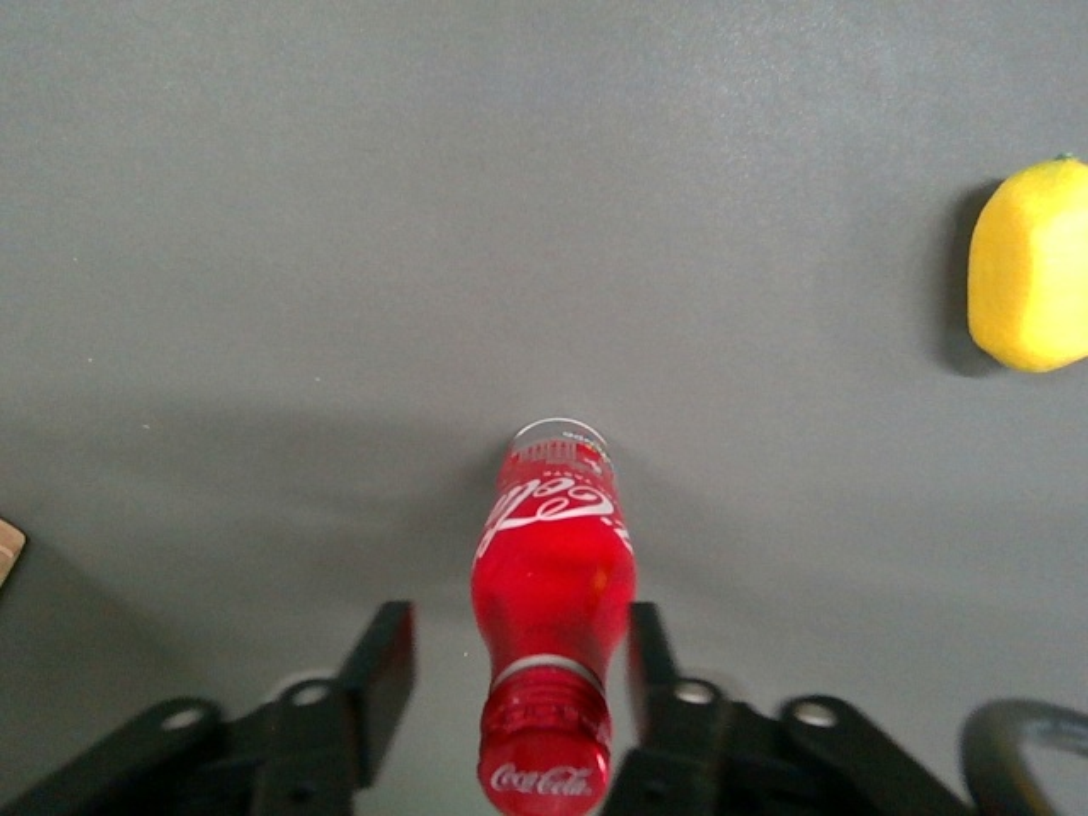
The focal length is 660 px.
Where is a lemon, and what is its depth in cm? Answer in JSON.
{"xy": [1029, 242], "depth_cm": 24.3}
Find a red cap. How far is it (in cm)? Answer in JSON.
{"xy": [546, 726], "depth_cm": 12.9}
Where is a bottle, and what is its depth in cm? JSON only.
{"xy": [553, 568], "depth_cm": 17.7}
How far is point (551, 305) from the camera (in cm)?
28.9
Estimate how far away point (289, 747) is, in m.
0.089
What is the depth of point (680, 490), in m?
0.308
